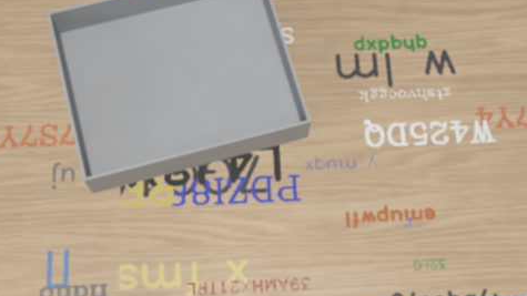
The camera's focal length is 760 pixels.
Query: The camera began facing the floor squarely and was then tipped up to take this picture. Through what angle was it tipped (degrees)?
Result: 19
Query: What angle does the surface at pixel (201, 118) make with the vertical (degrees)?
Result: 90
